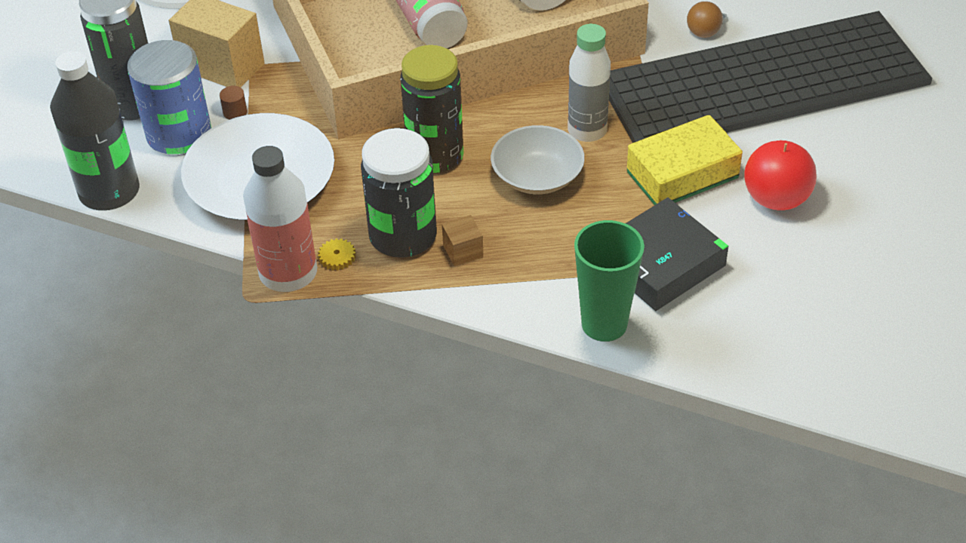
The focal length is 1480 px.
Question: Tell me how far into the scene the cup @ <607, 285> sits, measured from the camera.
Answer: 138 cm.

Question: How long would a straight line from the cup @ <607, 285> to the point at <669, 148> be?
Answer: 26 cm.

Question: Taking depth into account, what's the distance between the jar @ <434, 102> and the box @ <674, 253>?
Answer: 29 cm.

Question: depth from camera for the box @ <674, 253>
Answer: 148 cm.

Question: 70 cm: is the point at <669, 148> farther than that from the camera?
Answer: Yes.

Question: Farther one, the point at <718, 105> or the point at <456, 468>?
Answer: The point at <456, 468>.

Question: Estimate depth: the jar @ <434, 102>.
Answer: 153 cm.

